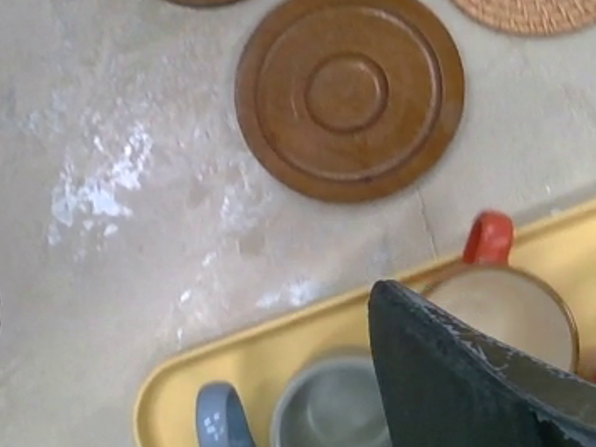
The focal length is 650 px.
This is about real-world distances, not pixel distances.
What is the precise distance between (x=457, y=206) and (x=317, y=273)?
7.5cm

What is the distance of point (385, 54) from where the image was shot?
318mm

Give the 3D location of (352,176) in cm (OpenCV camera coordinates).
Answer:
(2.5, -2.3, 32.0)

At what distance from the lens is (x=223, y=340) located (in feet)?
1.047

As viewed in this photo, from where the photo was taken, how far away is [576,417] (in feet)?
0.259

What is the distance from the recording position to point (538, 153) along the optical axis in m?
0.321

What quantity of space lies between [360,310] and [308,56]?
4.99 inches

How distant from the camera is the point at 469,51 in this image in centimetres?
32.3

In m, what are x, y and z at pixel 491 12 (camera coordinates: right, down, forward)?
(0.091, -0.101, 0.318)

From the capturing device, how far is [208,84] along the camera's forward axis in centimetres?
33.3

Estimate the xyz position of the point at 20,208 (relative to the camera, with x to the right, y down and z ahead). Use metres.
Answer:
(-0.151, -0.008, 0.341)

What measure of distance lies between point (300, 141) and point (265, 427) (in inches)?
5.60

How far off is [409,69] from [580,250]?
0.114 m

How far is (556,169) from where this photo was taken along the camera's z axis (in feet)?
1.050

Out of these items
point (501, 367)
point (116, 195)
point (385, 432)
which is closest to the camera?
point (501, 367)

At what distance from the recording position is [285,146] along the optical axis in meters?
0.321

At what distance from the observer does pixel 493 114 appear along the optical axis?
1.057ft

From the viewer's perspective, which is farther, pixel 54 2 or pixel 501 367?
pixel 54 2

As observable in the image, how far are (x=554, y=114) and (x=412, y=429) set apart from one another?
23.8 cm

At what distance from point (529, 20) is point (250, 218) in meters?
0.163

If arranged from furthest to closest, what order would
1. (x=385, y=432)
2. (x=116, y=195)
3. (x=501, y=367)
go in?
(x=116, y=195)
(x=385, y=432)
(x=501, y=367)

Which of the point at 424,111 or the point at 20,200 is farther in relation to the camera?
the point at 20,200

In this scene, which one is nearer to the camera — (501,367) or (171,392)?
(501,367)
